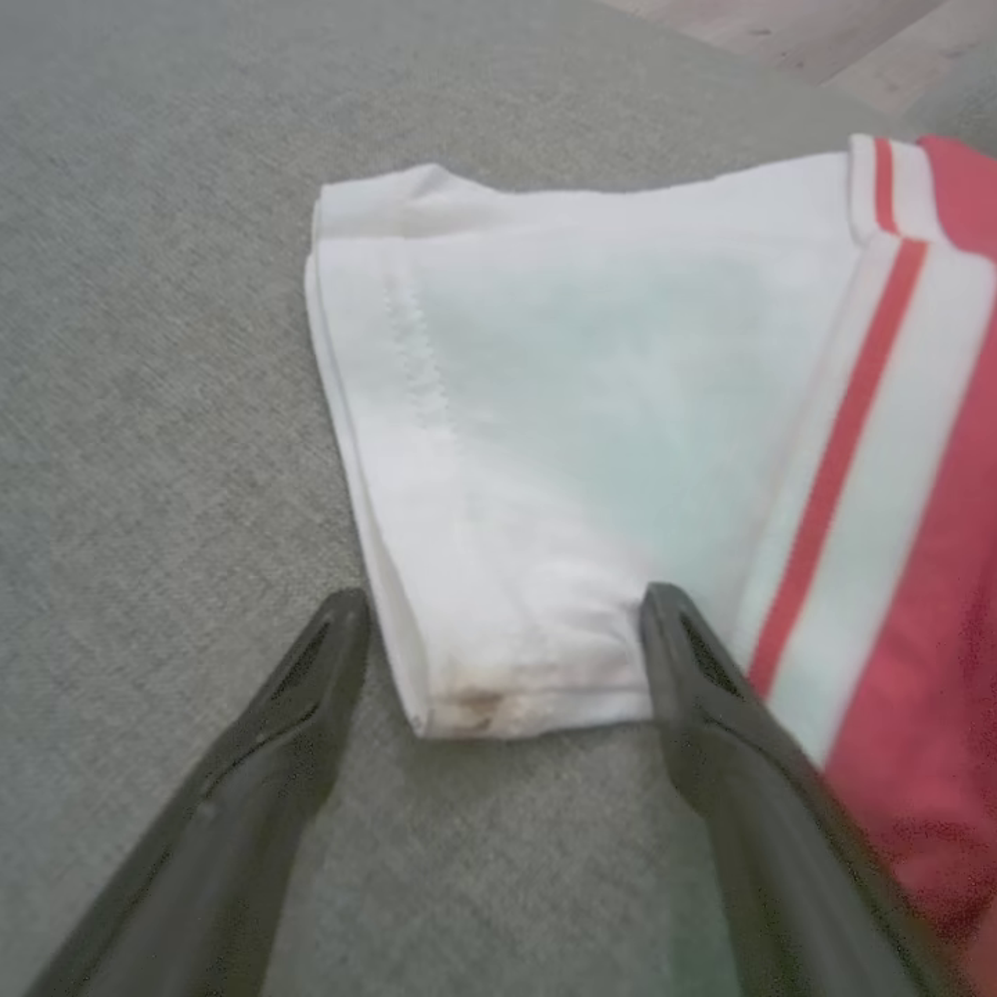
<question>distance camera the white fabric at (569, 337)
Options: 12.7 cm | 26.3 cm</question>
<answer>12.7 cm</answer>
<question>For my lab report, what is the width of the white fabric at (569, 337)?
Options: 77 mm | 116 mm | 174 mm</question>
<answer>77 mm</answer>
